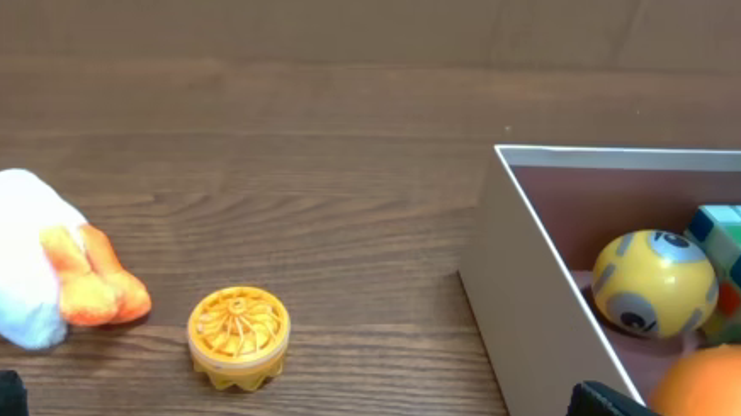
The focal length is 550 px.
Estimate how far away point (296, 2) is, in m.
0.567
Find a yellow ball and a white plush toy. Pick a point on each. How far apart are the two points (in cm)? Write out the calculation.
Yellow ball: pixel (655, 277), depth: about 27.7 cm
White plush toy: pixel (4, 264), depth: about 25.4 cm
Difference in the image plane: about 31.6 cm
Depth difference = 27.7 - 25.4 = 2.3 cm
Distance = sqrt(difference in the image plane^2 + depth difference^2) = sqrt(31.6^2 + 2.3^2) = 31.7 cm
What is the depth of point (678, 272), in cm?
27.4
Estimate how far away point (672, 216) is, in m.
0.324
